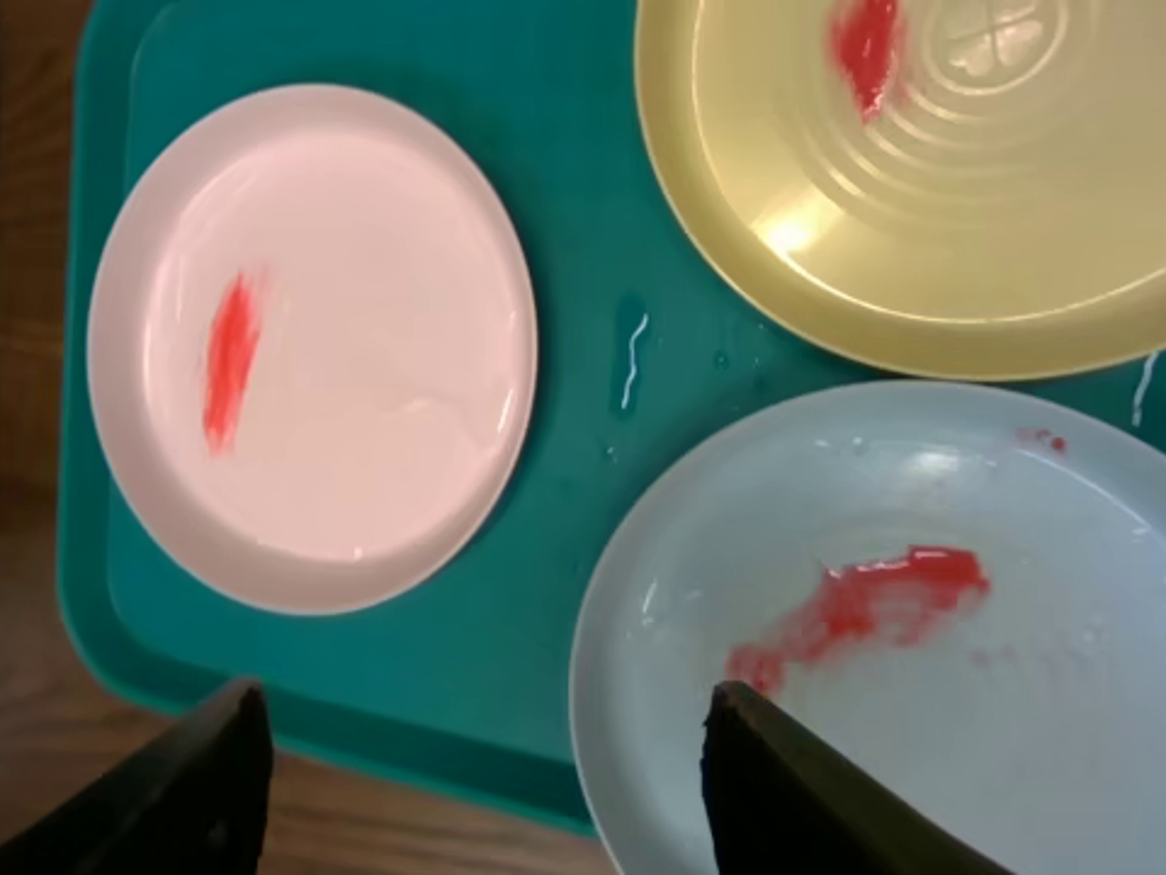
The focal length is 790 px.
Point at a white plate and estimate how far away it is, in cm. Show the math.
Pixel: (343, 317)
Endpoints: (313, 86), (313, 613)
Apparent span = 613 - 86 = 527 px
True span ~ 18.9 cm
Distance = focal length * true span / apparent span = 790 * 18.9 / 527 = 28.3 cm
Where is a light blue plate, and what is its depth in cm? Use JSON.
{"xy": [1002, 703], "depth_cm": 21.5}
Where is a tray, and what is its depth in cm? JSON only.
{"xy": [552, 499], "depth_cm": 27.1}
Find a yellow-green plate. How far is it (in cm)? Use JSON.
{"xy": [1026, 195], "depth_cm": 21.5}
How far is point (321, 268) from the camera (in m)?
0.296
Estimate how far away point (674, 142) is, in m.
0.234
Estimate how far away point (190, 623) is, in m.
0.329
